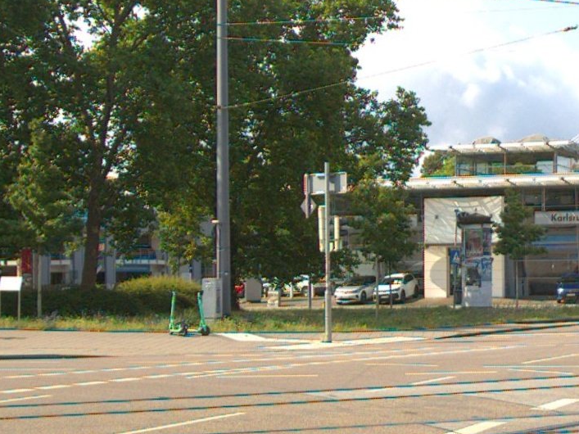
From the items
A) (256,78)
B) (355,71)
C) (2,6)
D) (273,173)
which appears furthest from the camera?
(355,71)

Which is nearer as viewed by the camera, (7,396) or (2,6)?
(7,396)

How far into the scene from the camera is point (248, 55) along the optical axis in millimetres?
57622

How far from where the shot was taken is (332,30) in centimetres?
6117

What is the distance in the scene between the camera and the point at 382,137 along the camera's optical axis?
200ft

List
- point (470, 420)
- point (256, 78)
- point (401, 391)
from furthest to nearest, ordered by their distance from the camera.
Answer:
point (256, 78), point (401, 391), point (470, 420)

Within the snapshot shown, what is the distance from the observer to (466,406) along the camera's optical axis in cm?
1594

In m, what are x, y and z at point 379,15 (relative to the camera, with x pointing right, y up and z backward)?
(4.30, 9.12, -63.12)

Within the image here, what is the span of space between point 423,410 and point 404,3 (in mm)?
49293

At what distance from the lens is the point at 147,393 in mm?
19307

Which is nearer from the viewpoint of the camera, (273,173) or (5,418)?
(5,418)

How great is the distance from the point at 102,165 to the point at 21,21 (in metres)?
9.58

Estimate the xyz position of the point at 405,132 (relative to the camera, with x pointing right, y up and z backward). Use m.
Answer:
(5.52, 3.85, -62.93)

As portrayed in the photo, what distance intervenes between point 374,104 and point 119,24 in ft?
42.1

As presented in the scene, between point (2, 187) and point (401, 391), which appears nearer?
point (401, 391)

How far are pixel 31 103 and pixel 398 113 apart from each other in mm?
19124

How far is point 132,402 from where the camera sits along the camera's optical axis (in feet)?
59.1

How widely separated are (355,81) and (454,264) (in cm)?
1053

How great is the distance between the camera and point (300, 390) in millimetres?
19321

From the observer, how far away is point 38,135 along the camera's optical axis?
51338 millimetres

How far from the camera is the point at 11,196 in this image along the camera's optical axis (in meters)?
50.3

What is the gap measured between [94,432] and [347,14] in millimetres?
48567

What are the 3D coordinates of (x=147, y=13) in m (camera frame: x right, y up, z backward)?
(-5.91, 8.13, -57.37)
